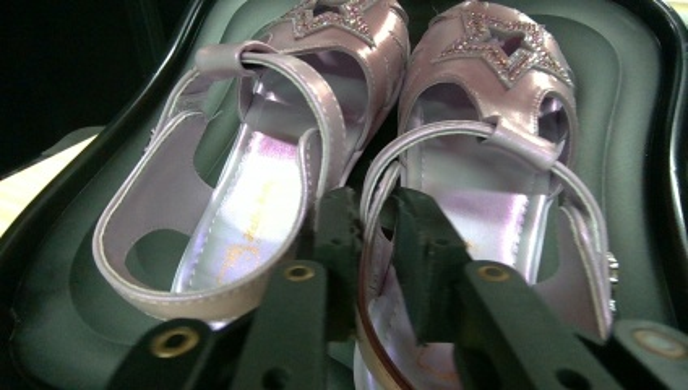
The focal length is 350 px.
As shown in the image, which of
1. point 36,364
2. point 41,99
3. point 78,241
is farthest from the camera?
point 41,99

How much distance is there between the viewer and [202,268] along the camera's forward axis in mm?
140

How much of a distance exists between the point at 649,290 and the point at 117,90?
162.6 centimetres

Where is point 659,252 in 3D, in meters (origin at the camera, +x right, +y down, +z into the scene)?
(0.119, 0.022, 0.132)

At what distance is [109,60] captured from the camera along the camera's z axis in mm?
1279

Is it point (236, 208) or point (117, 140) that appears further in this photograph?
point (117, 140)

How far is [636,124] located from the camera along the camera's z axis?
16.1 cm

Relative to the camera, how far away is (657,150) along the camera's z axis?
150mm

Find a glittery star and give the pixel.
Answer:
[497, 59]

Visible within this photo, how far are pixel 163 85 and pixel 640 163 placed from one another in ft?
0.78

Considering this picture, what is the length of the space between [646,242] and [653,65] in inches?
3.88

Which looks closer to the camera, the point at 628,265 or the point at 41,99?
the point at 628,265

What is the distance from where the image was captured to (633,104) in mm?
166

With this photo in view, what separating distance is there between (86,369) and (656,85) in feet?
0.91

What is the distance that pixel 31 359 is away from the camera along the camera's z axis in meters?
0.13

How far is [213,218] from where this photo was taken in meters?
0.15

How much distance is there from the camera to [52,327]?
0.459 feet

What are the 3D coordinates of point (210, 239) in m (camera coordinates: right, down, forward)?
(-0.054, 0.018, 0.144)
